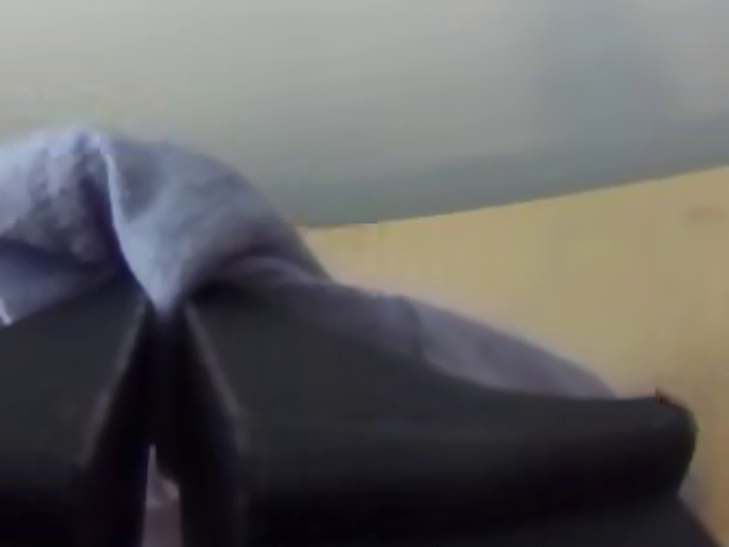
the point at (608, 176) or the point at (725, 74) farther away: the point at (608, 176)
the point at (276, 9) or the point at (213, 354) farther away: the point at (276, 9)
the point at (539, 530) or the point at (365, 11) farther away: the point at (365, 11)
